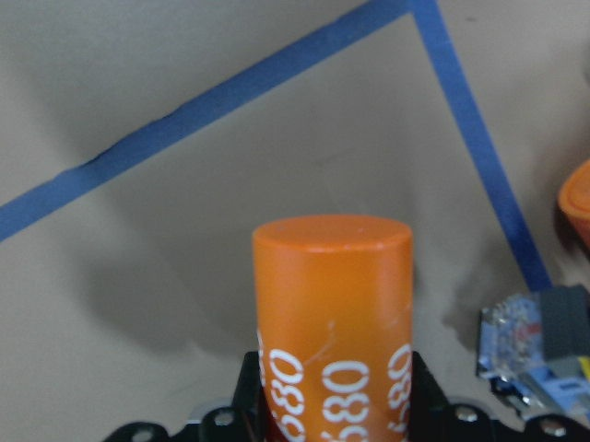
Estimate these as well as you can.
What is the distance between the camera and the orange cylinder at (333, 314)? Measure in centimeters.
10.7

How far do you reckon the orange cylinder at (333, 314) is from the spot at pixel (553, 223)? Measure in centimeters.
13.3

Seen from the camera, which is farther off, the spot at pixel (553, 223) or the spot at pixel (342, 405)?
spot at pixel (553, 223)

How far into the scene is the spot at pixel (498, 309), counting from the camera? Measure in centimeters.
17.0

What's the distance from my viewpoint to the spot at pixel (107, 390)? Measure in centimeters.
17.3

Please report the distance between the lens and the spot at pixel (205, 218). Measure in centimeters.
16.7

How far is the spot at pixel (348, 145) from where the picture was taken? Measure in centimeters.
16.9

